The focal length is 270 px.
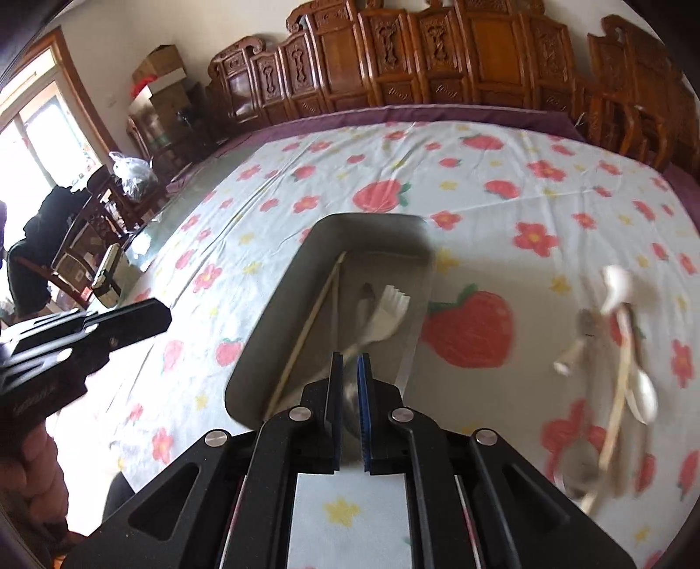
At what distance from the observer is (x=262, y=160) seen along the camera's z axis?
23.31 inches

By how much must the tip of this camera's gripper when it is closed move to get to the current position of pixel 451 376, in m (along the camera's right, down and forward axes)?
(0.078, 0.026, 0.061)

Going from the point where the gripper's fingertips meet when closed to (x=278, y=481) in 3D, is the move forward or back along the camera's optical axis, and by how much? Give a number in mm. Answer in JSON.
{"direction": "back", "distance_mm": 77}

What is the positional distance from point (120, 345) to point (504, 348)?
0.841ft

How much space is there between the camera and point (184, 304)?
0.335m

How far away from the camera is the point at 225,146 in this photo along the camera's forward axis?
1311 millimetres

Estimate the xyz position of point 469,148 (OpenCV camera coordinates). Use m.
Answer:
(0.209, -0.254, 0.381)

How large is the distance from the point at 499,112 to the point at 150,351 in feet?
3.955

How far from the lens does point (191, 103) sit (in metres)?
1.312

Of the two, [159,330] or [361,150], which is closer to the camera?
[159,330]

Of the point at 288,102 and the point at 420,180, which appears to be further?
the point at 288,102

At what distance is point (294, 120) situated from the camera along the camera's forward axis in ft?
4.053

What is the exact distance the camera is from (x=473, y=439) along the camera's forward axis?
0.064 m

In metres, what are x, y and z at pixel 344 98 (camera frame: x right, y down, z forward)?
(-0.017, -0.944, 1.043)

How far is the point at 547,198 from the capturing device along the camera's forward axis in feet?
0.884

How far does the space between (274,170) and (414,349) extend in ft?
1.603

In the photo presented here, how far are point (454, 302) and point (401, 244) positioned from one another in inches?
3.02

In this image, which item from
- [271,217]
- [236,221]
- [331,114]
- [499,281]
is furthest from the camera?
[331,114]

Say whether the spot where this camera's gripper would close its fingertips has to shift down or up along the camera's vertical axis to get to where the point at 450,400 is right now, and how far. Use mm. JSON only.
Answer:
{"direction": "down", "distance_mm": 41}

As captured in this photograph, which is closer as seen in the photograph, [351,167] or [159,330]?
[159,330]

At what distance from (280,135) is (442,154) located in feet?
3.205

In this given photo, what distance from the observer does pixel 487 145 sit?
1.237 feet

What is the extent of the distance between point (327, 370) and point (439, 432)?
0.152 meters

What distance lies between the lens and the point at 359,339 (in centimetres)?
23.0

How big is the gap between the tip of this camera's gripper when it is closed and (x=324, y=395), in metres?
0.038

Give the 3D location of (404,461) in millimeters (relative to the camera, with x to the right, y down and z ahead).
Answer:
(16, 48, 66)

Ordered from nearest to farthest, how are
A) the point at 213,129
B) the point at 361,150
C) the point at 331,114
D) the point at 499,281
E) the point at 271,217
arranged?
1. the point at 499,281
2. the point at 271,217
3. the point at 361,150
4. the point at 331,114
5. the point at 213,129
